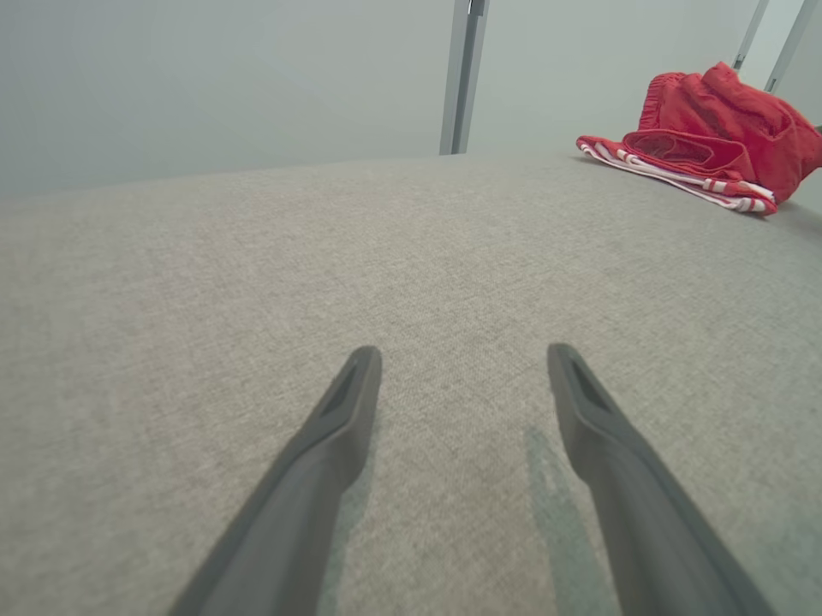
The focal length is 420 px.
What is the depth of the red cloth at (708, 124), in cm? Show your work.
Actual span ≈ 16.3 cm
Edges: (647, 94), (808, 173)
Span in pixels = √((808 - 647)² + (173 - 94)²) = 179 px
Depth = focal length · actual span / span in pixels = 420 · 16.3 / 179 = 38.2 cm
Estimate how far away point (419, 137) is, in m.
0.68
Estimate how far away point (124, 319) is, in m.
0.13
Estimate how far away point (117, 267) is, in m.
0.15
